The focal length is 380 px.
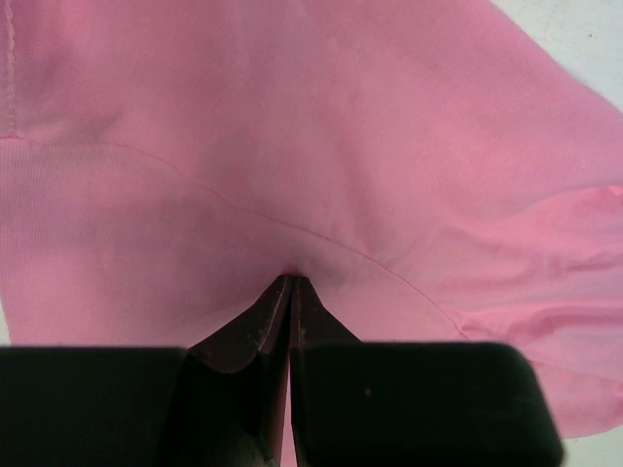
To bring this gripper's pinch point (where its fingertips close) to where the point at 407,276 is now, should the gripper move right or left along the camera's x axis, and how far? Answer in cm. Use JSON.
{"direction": "right", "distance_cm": 5.4}

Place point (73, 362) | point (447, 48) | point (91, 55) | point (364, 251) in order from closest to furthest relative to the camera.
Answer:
point (73, 362) → point (91, 55) → point (447, 48) → point (364, 251)

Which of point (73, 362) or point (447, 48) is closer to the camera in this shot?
point (73, 362)

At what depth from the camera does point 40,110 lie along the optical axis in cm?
12.1

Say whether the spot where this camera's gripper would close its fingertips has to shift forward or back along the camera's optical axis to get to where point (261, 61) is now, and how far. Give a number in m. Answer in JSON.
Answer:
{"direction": "back", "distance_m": 0.019}

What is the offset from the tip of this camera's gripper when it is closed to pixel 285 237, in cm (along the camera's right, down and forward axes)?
(-0.4, -1.8, 1.2)

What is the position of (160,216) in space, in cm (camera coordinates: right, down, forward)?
(-5.7, -0.9, 14.6)

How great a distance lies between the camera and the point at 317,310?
104 mm

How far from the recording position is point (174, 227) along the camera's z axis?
149 millimetres

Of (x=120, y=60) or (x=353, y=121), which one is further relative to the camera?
(x=353, y=121)

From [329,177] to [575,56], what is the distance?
112 mm

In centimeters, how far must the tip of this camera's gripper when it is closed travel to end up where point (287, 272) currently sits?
1.8

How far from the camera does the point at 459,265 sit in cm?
18.4

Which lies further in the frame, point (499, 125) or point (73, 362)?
point (499, 125)

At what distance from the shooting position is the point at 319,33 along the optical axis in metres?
0.129

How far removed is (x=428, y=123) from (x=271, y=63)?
6.8cm

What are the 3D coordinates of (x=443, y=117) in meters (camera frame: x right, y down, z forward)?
(0.056, -0.050, 0.156)

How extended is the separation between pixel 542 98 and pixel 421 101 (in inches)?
2.10

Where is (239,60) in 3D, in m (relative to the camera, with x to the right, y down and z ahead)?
(-0.023, -0.061, 0.129)

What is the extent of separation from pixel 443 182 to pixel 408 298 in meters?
0.060

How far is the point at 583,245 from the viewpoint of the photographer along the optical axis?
19.3 cm

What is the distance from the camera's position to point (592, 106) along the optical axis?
0.162 m

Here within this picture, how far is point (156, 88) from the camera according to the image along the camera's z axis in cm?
12.8

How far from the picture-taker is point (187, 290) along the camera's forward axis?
0.159 meters

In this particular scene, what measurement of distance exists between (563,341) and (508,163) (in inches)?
4.54

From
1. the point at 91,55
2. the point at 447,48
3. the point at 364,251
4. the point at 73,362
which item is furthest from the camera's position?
the point at 364,251

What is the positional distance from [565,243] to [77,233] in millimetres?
222
